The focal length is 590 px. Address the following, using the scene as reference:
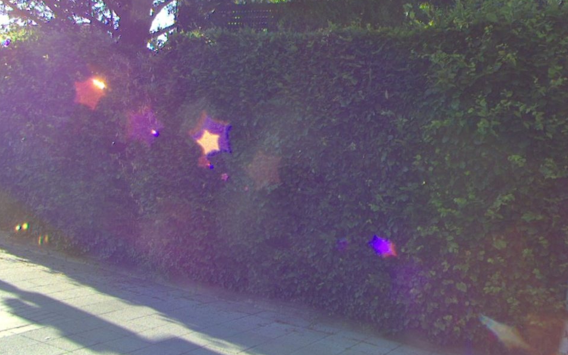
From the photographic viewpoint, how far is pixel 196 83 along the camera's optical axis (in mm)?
6483

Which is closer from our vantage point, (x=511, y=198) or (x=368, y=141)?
(x=511, y=198)

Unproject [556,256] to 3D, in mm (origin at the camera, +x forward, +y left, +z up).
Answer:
(4962, -2268, -639)

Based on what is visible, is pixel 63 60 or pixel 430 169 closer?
pixel 430 169

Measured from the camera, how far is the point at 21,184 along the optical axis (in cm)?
792

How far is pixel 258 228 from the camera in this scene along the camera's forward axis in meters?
6.32

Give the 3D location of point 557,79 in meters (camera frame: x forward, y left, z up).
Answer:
(4.85, -2.20, 0.76)

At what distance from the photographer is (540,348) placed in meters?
4.96

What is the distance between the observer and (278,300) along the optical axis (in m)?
6.21

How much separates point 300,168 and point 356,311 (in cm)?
147

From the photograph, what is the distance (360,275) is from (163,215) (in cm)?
245

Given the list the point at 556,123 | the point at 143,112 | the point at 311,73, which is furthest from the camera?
the point at 143,112

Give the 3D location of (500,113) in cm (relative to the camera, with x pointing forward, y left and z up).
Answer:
(498, -179, 51)

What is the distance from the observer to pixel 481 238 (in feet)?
16.8

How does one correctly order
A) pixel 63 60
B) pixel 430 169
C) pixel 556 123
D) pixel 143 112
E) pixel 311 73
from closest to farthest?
pixel 556 123 < pixel 430 169 < pixel 311 73 < pixel 143 112 < pixel 63 60

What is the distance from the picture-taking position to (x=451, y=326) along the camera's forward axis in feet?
17.3

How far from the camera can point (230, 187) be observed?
629 cm

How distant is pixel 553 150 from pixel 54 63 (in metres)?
5.87

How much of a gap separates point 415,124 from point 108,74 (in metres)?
4.04

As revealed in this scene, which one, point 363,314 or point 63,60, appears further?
point 63,60

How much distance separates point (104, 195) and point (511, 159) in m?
4.74

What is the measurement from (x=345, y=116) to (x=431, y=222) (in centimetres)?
127

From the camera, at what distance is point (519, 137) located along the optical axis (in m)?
5.00
